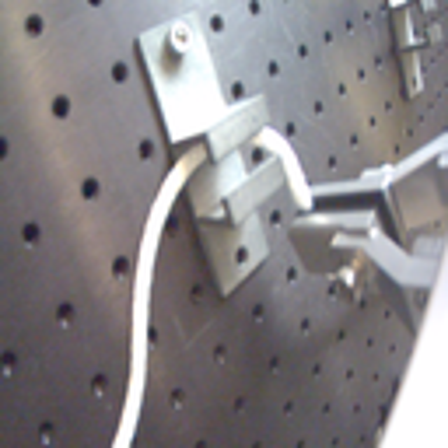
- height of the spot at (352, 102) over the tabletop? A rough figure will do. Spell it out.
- Zero centimetres.
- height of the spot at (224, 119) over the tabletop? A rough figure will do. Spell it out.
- Three centimetres.
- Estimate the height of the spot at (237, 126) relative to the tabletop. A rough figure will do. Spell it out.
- Three centimetres.
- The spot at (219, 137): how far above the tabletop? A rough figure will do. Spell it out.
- Three centimetres.
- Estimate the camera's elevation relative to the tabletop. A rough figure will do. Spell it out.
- Thirteen centimetres.
